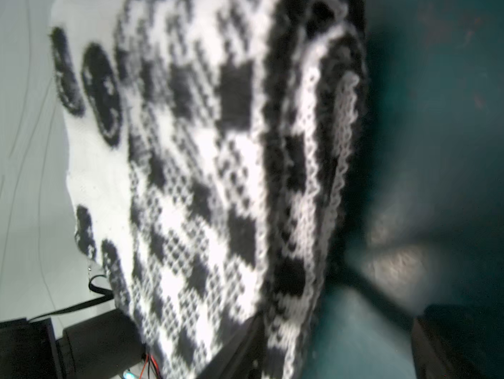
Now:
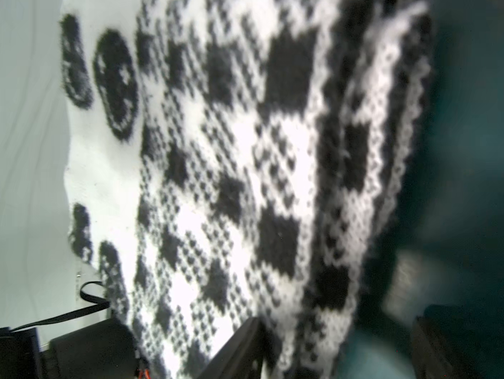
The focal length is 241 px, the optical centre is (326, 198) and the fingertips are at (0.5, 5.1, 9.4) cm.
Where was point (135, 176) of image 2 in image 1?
[125, 180]
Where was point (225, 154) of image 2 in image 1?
[193, 163]
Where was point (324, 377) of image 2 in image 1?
[290, 354]
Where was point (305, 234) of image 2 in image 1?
[261, 231]
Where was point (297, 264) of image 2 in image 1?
[257, 257]
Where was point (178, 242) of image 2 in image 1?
[163, 240]
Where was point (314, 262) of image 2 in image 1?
[271, 255]
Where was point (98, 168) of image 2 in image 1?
[95, 172]
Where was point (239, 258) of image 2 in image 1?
[216, 252]
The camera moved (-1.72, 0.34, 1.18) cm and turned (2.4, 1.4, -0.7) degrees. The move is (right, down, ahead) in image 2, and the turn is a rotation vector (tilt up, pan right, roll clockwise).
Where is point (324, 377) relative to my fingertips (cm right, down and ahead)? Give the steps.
Same point in image 1: (290, 354)
Lens distortion: small
Corrected for the turn = (290, 354) rotated by (-2.4, -1.4, 0.7) degrees = (281, 369)
Disparity in x = 281 - 324 = -43 px
Pixels from centre = 281 - 326 = -45 px
Depth = (focal length * move right - pixels from centre * move ahead) / disparity = (241 * (-1.72) - (-45) * 1.18) / (-43) = (-414.52 - (-53.1)) / (-43) = -361.42 / (-43) = 8.4 cm
Right of the camera ~ -0.1 cm
Down from the camera ~ 5.8 cm
From the fingertips = (right, down, depth) - fingertips = (-0.1, 5.8, 8.4) - (0.5, 5.1, 9.4) = (-0.6, 0.7, -1.0) cm
Is that point where the fingertips would close? yes
